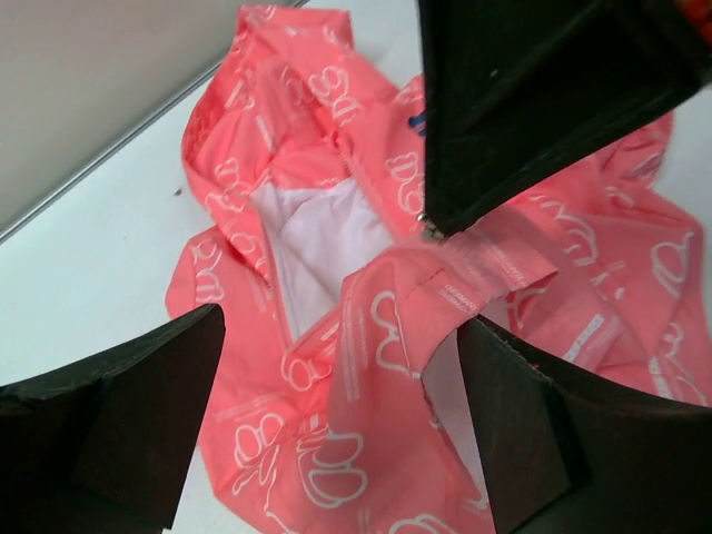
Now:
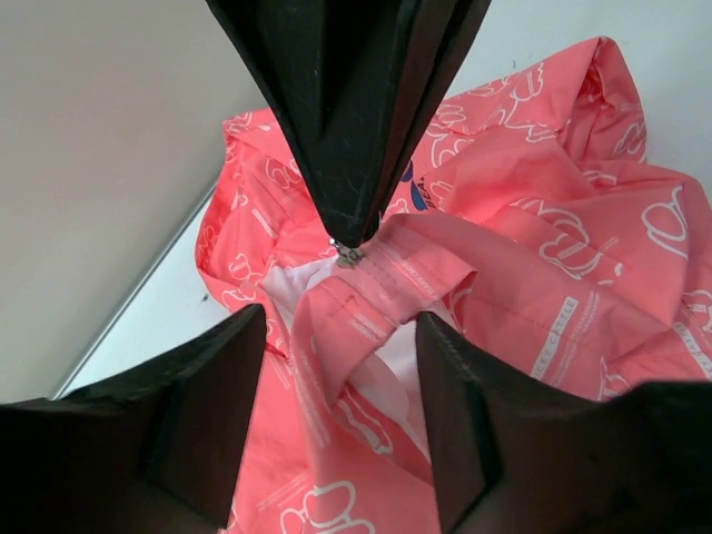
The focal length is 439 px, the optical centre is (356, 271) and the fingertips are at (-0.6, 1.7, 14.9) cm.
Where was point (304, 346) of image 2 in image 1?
[364, 305]
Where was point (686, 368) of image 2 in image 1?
[645, 387]
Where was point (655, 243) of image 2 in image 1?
[657, 278]
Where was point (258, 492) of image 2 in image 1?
[218, 403]
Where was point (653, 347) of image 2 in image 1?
[624, 364]
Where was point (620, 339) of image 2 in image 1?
[612, 356]
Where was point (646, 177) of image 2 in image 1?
[662, 212]
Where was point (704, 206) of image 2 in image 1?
[701, 255]
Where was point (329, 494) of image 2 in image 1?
[340, 441]
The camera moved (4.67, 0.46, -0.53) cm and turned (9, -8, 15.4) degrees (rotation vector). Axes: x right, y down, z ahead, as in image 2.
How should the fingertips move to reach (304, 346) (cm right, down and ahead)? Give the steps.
Same point in image 1: (364, 305)
Lens distortion: small
With the camera's turn undone = (364, 305) rotated by (-9, 8, -15.4) degrees = (445, 364)
Shift in x = 445 - 304 = 141 px
Pixels from centre = 445 - 356 = 89 px
Depth = (focal length * move right - pixels from centre * move ahead) / shift = (439 * 4.67 - 89 * (-0.53)) / 141 = (2050.13 - (-47.17)) / 141 = 2097.3 / 141 = 14.9 cm
Right of the camera = (x - centre x) * depth / focal length = (304 - 356) * 14.9 / 439 = -1.8 cm
Down from the camera = (y - centre y) * depth / focal length = (346 - 271) * 14.9 / 439 = 2.5 cm
Offset = (right, down, depth) - fingertips = (-1.8, 2.5, 14.9) - (-0.6, 1.7, 14.9) = (-1.2, 0.8, 0.0) cm
Between the fingers? yes
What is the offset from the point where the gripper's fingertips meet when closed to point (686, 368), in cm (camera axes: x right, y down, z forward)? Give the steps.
Same point in image 1: (645, 387)
Lens distortion: small
With the camera's turn undone = (645, 387) rotated by (-9, 8, -15.4) degrees = (793, 377)
Shift in x = 793 - 686 = 107 px
Pixels from centre = 793 - 356 = 437 px
Depth = (focal length * move right - pixels from centre * move ahead) / shift = (439 * 4.67 - 437 * (-0.53)) / 107 = (2050.13 - (-231.61)) / 107 = 2281.74 / 107 = 21.3 cm
Right of the camera ~ 16.3 cm
Down from the camera ~ 4.8 cm
Offset = (right, down, depth) - fingertips = (16.3, 4.8, 21.3) - (-0.6, 1.7, 14.9) = (16.9, 3.1, 6.4) cm
Between the fingers? no
